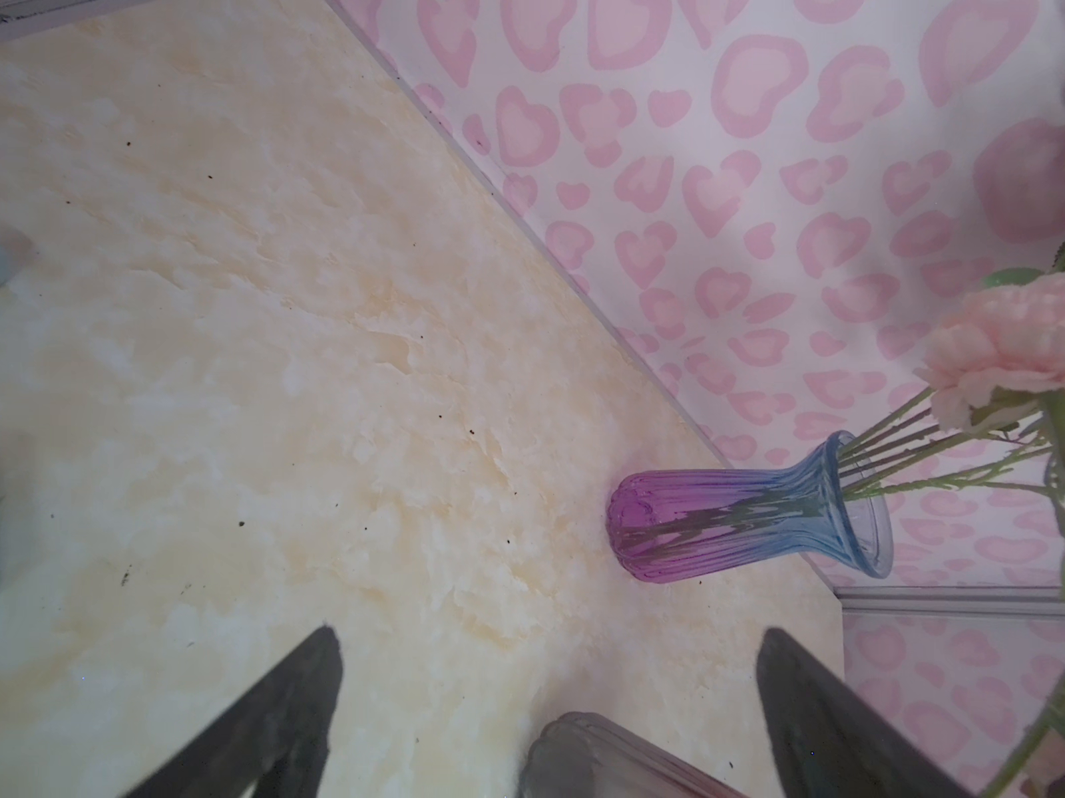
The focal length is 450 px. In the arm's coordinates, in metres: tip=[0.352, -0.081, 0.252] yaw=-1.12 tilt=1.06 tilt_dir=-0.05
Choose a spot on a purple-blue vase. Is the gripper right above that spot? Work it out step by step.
Purple-blue vase: at (687, 522)
Spot straight below the gripper: (265, 624)
Offset right in the image ≈ 0.304 m
Offset up in the image ≈ 0.072 m
Image right, in the arm's axes = (cos(yaw), sin(yaw)) = (cos(-1.12), sin(-1.12)) = (0.436, -0.900)
Image up, in the arm's axes = (-sin(yaw), cos(yaw)) = (0.900, 0.436)
Move = offset right × image right + offset up × image up = 0.304 × (0.436, -0.900) + 0.072 × (0.900, 0.436) = (0.197, -0.242) m
Target = tip + move = (0.352, -0.081) + (0.197, -0.242) = (0.549, -0.323) m
Distance to move = √(0.197² + (-0.242)²) = 0.312 m
Lined up (within 0.02 m)? 0.312 ≥ 0.02, so no
